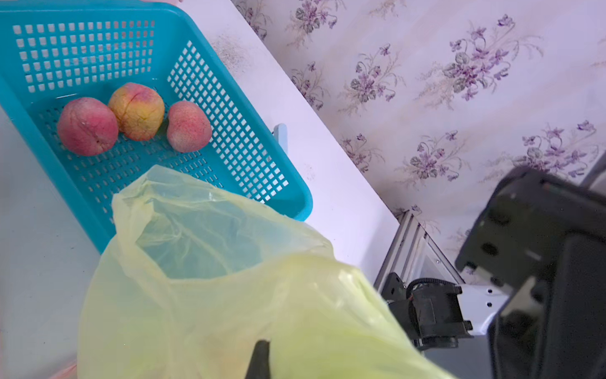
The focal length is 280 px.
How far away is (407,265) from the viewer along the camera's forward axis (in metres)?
0.685

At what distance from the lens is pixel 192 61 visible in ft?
1.365

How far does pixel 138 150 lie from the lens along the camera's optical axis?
1.233 ft

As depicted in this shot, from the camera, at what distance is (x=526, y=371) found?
122 mm

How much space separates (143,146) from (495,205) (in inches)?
16.01

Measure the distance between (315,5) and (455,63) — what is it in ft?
1.085

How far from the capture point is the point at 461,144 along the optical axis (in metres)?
0.679

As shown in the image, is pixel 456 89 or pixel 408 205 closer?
pixel 456 89

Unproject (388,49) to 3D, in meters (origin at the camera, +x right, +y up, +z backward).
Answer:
(0.186, 0.291, -0.656)

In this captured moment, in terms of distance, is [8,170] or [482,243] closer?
[482,243]

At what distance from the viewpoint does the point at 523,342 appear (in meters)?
0.128

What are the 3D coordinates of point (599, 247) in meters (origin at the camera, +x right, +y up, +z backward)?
(0.101, -0.019, -0.109)

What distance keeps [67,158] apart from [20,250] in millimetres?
112

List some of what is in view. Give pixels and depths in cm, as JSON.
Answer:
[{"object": "blue basket", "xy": [71, 7], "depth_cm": 29.0}]

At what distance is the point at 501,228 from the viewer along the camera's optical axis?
131 millimetres

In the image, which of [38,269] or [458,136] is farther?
[458,136]

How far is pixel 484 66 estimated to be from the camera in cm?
59.9

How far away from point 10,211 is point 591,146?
90.0 cm
